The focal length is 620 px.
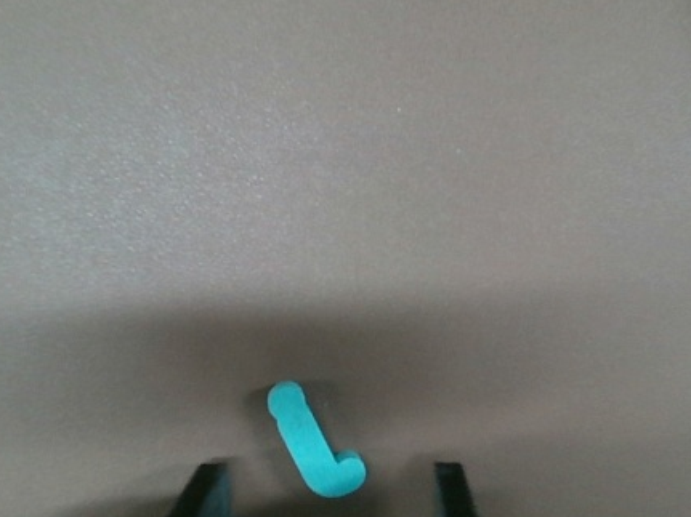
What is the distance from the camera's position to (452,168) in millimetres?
172

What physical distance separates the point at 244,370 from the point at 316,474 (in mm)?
33

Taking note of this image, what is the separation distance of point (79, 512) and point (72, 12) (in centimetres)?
12.6

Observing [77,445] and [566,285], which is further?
[566,285]

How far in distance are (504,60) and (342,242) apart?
0.229ft

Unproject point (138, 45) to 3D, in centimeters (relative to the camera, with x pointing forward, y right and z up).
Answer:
(16.0, -5.2, 5.4)

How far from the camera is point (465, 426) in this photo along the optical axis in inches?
6.81

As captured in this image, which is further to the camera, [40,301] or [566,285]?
[566,285]

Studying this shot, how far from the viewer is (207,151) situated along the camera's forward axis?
162 mm

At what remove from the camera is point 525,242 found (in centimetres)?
17.6

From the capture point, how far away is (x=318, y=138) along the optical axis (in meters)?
0.17

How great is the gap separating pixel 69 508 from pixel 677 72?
0.684 ft

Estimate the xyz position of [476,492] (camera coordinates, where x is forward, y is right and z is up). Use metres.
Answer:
(0.174, 0.037, -0.066)

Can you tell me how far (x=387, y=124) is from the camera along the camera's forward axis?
170 mm

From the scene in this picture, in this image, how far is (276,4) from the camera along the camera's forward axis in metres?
0.17

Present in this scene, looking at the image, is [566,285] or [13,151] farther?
[566,285]

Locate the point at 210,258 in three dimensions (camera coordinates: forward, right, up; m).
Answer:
(0.162, -0.035, 0.000)

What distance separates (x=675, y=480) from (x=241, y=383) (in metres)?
0.13

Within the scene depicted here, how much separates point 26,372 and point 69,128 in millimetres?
61

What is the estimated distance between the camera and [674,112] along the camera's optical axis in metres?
0.18

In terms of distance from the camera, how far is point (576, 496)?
0.18 metres
